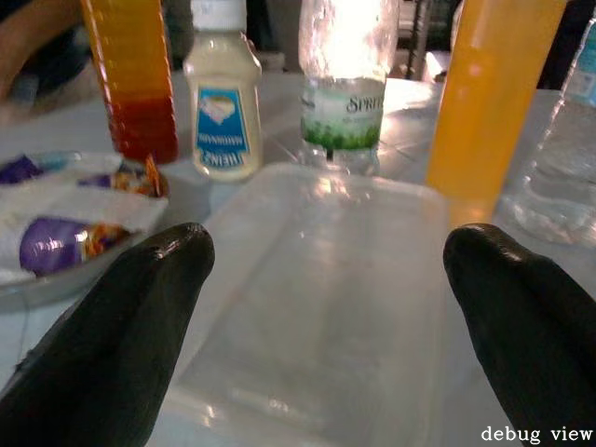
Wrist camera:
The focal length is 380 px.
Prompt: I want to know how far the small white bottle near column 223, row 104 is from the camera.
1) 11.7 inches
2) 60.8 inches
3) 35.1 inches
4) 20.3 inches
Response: 1

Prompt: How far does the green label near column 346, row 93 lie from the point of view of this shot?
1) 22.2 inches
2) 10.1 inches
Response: 2

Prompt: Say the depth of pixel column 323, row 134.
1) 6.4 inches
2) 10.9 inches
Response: 2

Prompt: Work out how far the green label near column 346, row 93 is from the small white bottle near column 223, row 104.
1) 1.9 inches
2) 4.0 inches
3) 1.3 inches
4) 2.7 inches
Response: 2

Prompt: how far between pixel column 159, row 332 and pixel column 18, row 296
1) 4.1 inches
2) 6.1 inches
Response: 2

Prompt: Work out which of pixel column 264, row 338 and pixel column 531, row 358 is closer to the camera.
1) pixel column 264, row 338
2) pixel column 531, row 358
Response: 2

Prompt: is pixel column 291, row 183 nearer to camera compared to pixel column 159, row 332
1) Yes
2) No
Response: 2

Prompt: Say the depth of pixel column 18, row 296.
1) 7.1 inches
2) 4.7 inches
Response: 1

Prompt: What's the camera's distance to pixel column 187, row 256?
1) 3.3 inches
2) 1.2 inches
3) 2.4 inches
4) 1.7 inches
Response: 1

